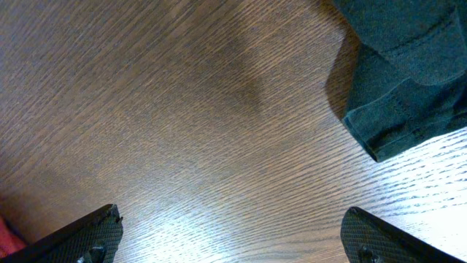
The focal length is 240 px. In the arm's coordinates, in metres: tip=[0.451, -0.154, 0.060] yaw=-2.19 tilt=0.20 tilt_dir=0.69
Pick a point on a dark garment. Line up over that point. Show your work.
Dark garment: at (406, 109)
Going straight down, the gripper lands at: (250, 148)
Offset right in the image: about 0.082 m
Offset up in the image: about 0.033 m
Image right, in the arm's axes = (cos(yaw), sin(yaw)) = (cos(-2.19), sin(-2.19)) = (-0.580, -0.814)
Image up, in the arm's axes = (-sin(yaw), cos(yaw)) = (0.814, -0.580)
Move = offset right * image right + offset up * image up = 0.082 * (-0.580, -0.814) + 0.033 * (0.814, -0.580) = (-0.021, -0.086) m
New position = tip + move = (0.451, -0.154) + (-0.021, -0.086) = (0.430, -0.240) m
Distance to move = sqrt((-0.021)^2 + (-0.086)^2) = 0.089 m
Lined up before the move (within 0.02 m)? 0.089 >= 0.02, so no
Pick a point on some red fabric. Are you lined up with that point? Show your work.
Red fabric: at (12, 244)
Going straight down, the gripper lands at: (250, 148)
Offset right in the image: about -0.238 m
Offset up in the image: about -0.129 m
Image right, in the arm's axes = (cos(yaw), sin(yaw)) = (cos(-2.19), sin(-2.19)) = (-0.580, -0.814)
Image up, in the arm's axes = (-sin(yaw), cos(yaw)) = (0.814, -0.580)
Move = offset right * image right + offset up * image up = -0.238 * (-0.580, -0.814) + (-0.129) * (0.814, -0.580) = (0.033, 0.269) m
New position = tip + move = (0.451, -0.154) + (0.033, 0.269) = (0.484, 0.115) m
Distance to move = sqrt(0.033^2 + 0.269^2) = 0.271 m
Lined up (within 0.02 m)? 0.271 >= 0.02, so no
